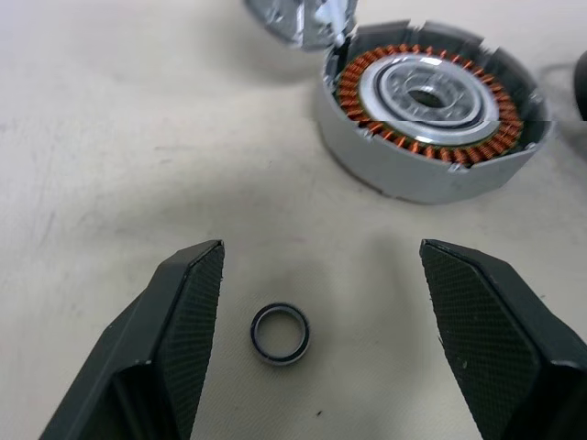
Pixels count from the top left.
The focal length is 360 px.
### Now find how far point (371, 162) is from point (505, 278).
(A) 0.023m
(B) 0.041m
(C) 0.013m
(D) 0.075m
(D) 0.075m

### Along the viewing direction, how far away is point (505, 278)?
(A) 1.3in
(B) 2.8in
(B) 2.8in

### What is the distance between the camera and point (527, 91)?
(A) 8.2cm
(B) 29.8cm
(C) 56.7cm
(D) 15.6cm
(D) 15.6cm

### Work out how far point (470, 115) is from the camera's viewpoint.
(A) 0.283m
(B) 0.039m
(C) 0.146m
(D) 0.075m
(C) 0.146m

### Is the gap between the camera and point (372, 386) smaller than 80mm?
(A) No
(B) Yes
(A) No

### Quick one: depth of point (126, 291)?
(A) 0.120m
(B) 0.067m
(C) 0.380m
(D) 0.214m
(A) 0.120m

